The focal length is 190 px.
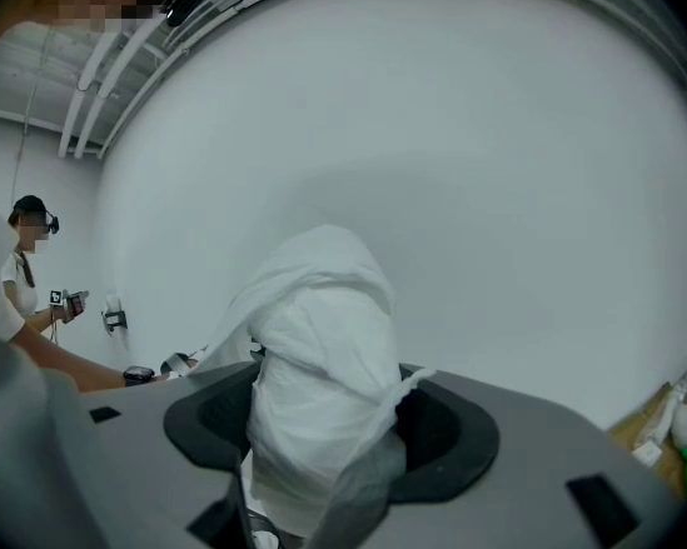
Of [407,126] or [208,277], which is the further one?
[208,277]

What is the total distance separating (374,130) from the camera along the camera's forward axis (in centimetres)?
32.0

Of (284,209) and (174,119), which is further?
(174,119)

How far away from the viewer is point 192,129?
442 millimetres

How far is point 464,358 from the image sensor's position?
29.6 cm

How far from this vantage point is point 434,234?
0.304m

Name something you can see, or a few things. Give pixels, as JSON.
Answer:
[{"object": "white paper roll", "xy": [319, 350]}]

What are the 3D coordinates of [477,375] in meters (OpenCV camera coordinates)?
(0.249, 0.186, 0.292)

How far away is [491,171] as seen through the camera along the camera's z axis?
0.276 meters

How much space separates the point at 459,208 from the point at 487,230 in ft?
0.203

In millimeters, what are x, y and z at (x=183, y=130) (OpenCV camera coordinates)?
(-591, -543, 455)

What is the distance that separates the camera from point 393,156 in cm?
31.4

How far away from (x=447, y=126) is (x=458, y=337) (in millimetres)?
392

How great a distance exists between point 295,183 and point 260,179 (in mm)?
96

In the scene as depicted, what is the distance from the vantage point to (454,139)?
11.34 inches

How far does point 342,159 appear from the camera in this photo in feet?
1.100

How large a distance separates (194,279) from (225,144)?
391 mm
